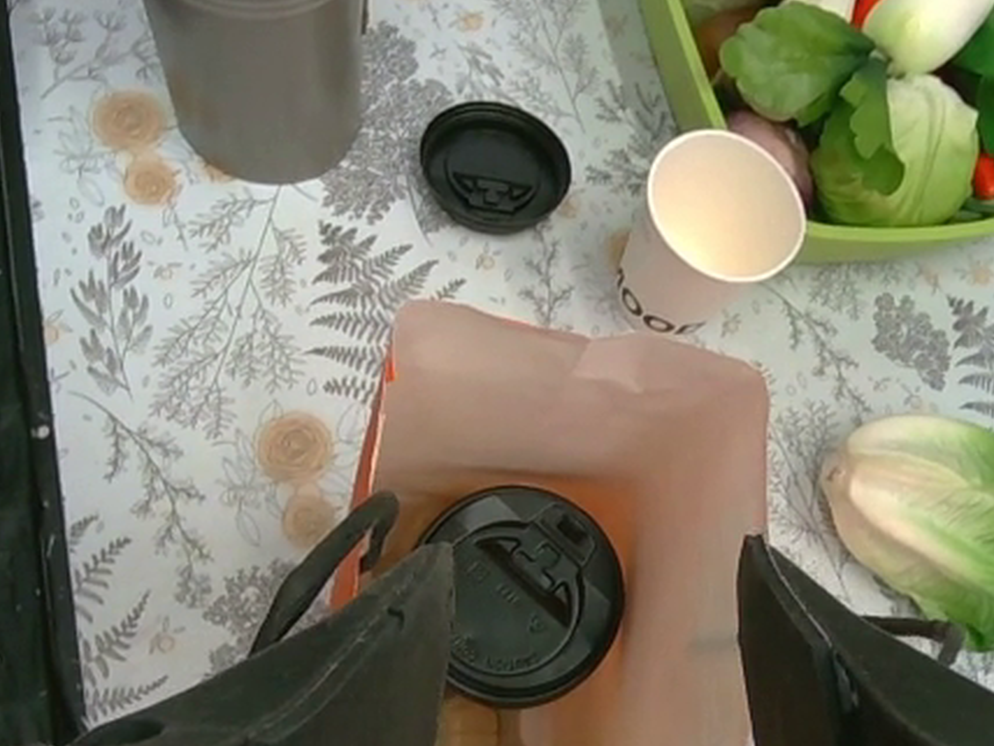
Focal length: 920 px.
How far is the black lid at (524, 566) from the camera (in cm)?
36.1
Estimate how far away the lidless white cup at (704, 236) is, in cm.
49.9
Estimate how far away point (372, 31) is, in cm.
57.6
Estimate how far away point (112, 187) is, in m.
0.503
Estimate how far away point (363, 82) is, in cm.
56.4
